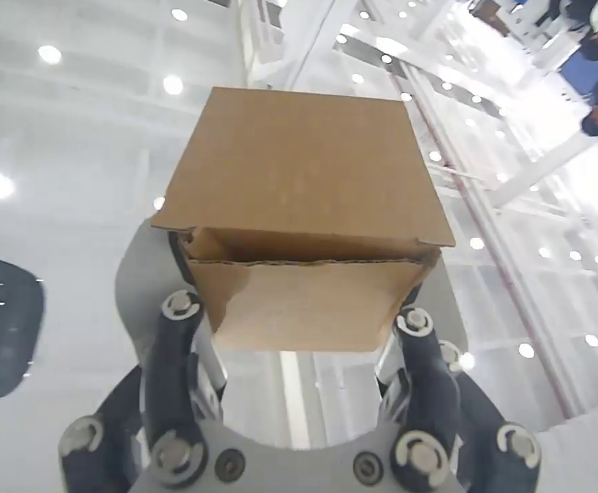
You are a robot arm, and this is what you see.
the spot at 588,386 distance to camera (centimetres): 746.7
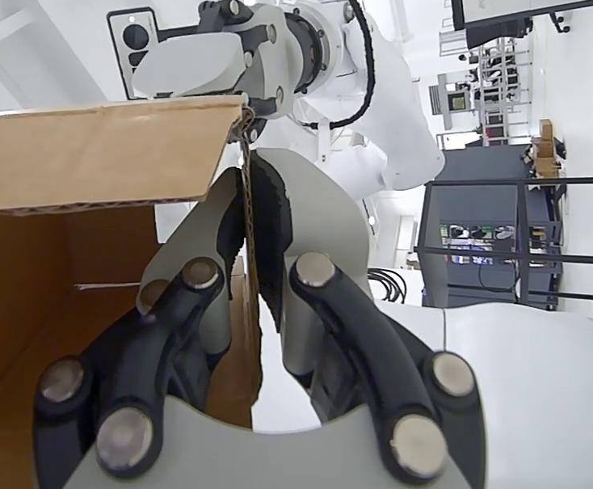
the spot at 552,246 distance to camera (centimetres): 511.8
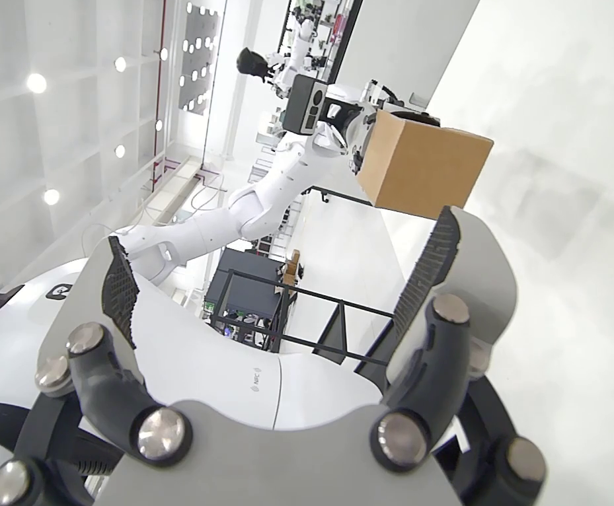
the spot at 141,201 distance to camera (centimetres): 600.1
